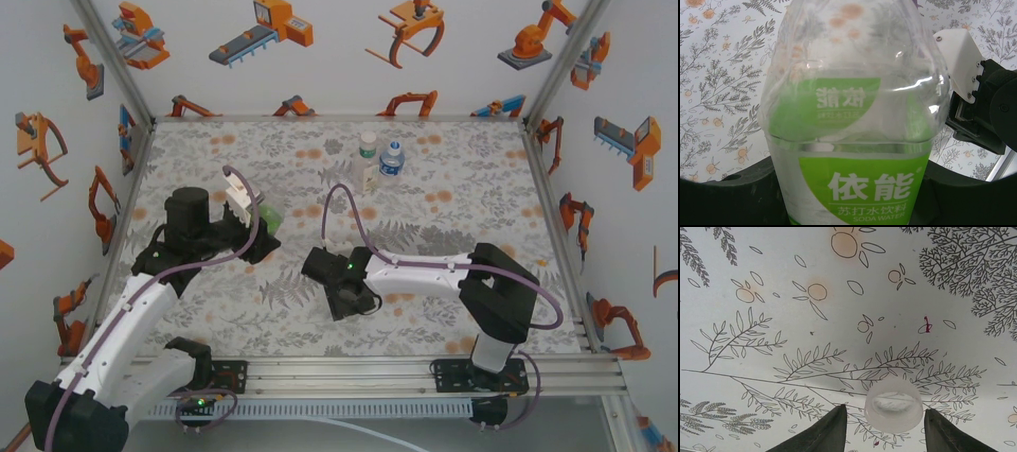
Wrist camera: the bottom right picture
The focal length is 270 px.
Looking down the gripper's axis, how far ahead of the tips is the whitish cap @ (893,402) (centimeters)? The whitish cap @ (893,402): 0.7 centimeters.
